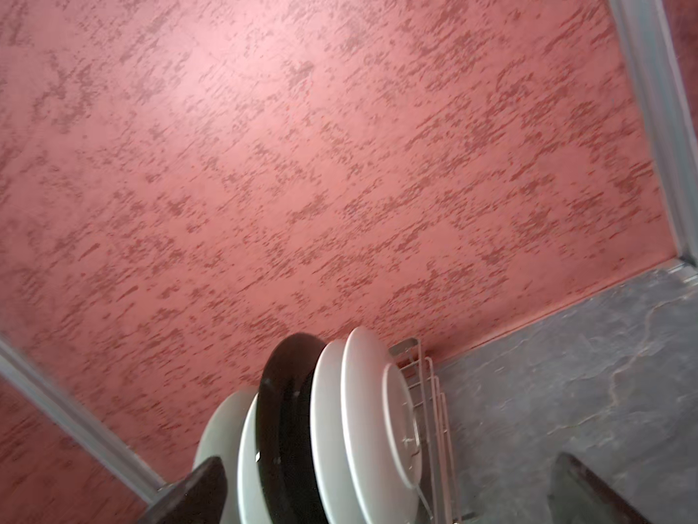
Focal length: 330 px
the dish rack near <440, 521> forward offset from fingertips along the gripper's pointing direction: 14.5 centimeters
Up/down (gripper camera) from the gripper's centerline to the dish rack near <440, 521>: down
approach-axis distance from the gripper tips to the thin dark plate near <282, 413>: 15.1 centimeters
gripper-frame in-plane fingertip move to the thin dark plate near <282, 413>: 8.5 centimeters left / 13.4 centimeters down
